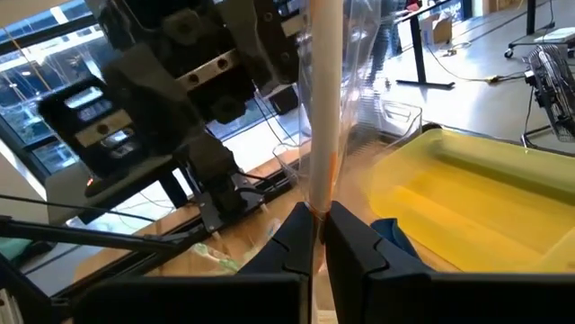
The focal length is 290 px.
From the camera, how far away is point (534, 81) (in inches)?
60.19

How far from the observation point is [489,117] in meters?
2.164

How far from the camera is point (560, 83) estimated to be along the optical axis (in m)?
1.473

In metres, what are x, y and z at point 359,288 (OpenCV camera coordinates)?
(0.014, 0.027, 0.061)

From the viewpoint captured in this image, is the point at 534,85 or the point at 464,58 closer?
the point at 534,85

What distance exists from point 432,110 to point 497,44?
163.0cm

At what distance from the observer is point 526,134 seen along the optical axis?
181.4cm

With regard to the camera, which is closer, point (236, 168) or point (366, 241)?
point (366, 241)

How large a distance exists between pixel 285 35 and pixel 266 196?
1.501 ft

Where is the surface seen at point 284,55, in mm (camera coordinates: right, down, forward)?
(-6, -67, 184)

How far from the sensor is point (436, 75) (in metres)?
3.187

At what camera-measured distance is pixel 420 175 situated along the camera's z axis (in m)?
0.516

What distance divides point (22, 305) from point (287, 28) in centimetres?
60.3

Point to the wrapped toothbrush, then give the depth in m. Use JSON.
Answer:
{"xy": [322, 100], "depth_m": 0.080}

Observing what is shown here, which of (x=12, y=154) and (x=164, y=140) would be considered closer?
(x=164, y=140)

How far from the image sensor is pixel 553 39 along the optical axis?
270.3 cm

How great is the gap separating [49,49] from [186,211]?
309.1 centimetres

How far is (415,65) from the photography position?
3181 mm
